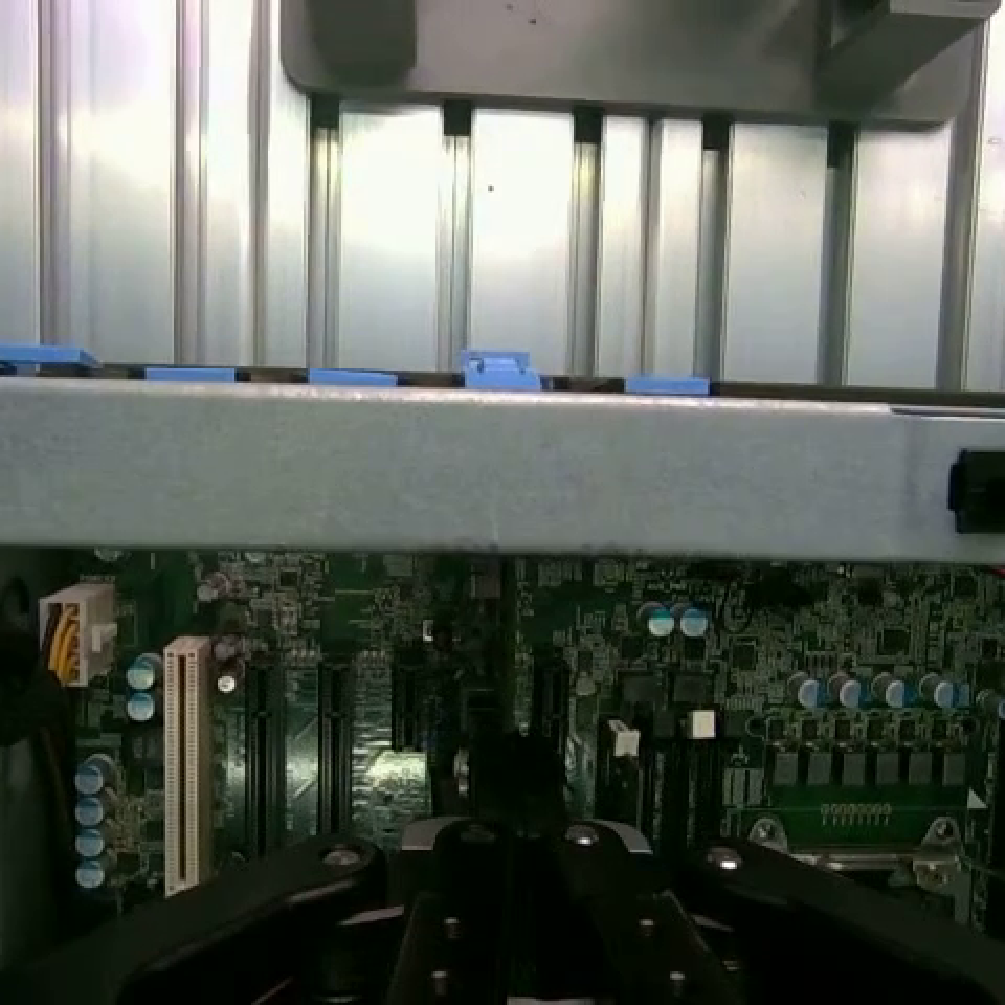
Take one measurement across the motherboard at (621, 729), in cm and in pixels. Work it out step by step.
Physical size ≈ 27.2 cm
Opposite edges: (78, 729), (997, 729)
Apparent size = 997 − 78 = 919 px
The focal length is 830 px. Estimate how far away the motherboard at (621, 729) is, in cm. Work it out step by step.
Distance = focal length × physical size / apparent size = 830 × 27.2 / 919 = 24.6 cm
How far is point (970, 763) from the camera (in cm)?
24.8
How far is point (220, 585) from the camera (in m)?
0.231
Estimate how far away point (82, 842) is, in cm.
22.7
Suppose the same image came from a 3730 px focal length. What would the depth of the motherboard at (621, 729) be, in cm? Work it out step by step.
Distance = focal length × physical size / apparent size = 3730 × 27.2 / 919 = 110.4 cm
